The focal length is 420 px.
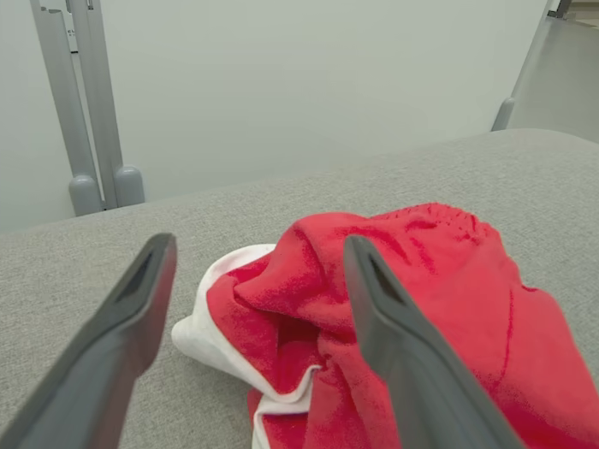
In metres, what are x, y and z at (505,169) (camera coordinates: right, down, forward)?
(0.212, -0.057, 0.463)

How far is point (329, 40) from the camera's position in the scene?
0.711 metres

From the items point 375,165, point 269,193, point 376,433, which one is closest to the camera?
point 376,433

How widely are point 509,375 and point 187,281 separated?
0.631 feet

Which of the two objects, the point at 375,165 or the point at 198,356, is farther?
the point at 375,165

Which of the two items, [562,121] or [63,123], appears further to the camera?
[562,121]

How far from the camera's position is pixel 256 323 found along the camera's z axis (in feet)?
0.568

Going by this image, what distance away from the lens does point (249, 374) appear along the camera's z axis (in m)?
0.172

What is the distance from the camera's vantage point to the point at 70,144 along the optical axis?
566mm

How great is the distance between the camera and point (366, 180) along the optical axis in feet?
1.373

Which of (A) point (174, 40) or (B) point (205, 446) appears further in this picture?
(A) point (174, 40)

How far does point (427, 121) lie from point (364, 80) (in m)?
0.232

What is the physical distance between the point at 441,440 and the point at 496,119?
117.4 centimetres

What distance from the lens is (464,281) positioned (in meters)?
0.150

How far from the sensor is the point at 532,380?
0.120m

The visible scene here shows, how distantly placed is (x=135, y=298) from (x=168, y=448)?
0.133m

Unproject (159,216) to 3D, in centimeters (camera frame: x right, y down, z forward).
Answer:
(-11.5, -0.7, 33.2)

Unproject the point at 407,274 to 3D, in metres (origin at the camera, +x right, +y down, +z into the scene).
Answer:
(0.038, 0.018, 0.155)

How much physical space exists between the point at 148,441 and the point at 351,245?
14.3 centimetres

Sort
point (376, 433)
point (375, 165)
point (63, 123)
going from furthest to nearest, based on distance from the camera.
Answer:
point (63, 123), point (375, 165), point (376, 433)

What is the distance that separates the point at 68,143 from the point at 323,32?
442mm

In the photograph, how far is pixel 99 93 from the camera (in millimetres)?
553

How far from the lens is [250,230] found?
1.049 feet
